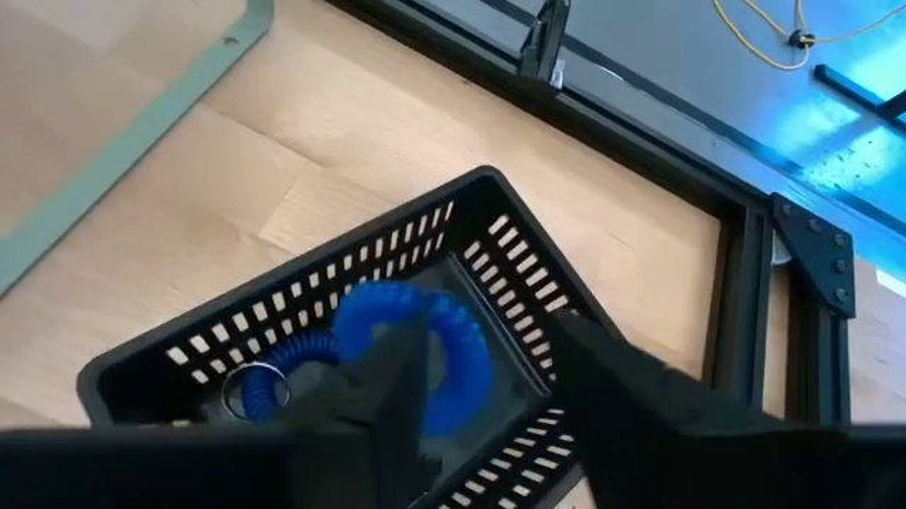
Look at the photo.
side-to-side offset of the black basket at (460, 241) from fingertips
0.006 m to the left or so.
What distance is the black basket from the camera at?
Close to 0.218 m.
